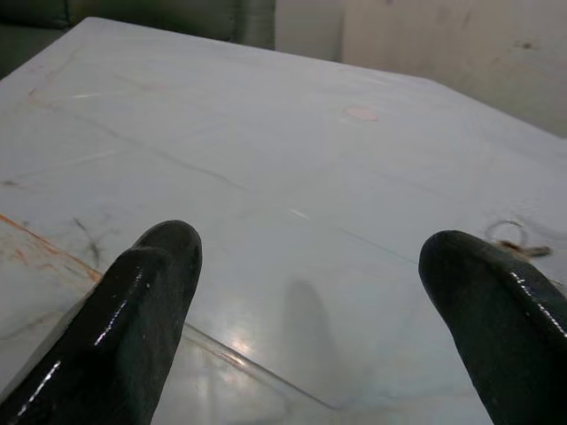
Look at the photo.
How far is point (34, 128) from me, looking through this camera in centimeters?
27.1 cm from the camera.
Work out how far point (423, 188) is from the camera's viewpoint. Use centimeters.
About 31.3 cm.
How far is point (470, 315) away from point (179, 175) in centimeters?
21.4 cm
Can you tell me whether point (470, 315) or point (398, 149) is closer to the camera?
Point (470, 315) is closest.
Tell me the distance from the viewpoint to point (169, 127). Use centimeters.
Around 32.3 cm.
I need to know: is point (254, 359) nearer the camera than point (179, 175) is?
yes
